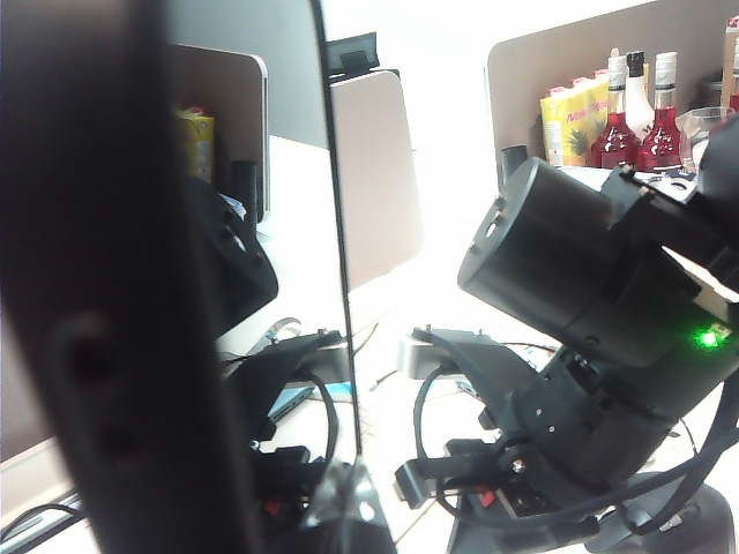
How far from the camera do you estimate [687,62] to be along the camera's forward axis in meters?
1.343

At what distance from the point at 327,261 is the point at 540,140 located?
1.819ft

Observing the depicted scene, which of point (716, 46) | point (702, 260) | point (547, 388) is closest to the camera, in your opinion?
point (702, 260)

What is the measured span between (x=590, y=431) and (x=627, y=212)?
0.095 m

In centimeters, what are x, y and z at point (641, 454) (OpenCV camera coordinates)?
(11.0, 7.4, 22.2)

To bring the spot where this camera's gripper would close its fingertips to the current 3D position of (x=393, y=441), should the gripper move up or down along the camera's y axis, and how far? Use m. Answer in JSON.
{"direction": "down", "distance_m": 0.143}

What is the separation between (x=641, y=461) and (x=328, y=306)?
65.3cm

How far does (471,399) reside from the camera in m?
0.625

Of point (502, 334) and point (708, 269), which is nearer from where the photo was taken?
point (708, 269)

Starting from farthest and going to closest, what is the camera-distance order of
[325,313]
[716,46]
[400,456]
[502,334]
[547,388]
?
[716,46] → [325,313] → [502,334] → [400,456] → [547,388]

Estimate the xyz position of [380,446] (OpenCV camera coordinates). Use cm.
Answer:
(0.1, 18.5, 57.7)

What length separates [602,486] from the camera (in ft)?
0.760

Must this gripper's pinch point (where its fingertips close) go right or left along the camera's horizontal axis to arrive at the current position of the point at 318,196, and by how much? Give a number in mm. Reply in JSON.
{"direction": "left", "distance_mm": 83}

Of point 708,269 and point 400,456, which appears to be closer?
point 708,269

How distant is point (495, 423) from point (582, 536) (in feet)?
0.218

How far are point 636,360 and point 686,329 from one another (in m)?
0.021

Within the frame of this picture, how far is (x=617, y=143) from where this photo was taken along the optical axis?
1022 millimetres

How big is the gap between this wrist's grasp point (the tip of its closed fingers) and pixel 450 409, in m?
0.543

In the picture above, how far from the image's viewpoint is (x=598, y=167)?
1.064 m

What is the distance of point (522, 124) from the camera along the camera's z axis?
1046mm

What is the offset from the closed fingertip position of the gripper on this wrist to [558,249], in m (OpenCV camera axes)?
(0.073, -0.048, 0.091)

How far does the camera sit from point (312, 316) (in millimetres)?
834

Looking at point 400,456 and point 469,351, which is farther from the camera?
point 400,456

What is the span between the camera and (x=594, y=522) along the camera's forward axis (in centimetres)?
26.0

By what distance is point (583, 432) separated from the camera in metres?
0.223

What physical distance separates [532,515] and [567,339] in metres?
0.090

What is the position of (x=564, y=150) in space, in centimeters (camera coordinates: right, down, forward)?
(36.4, -25.2, 103.8)
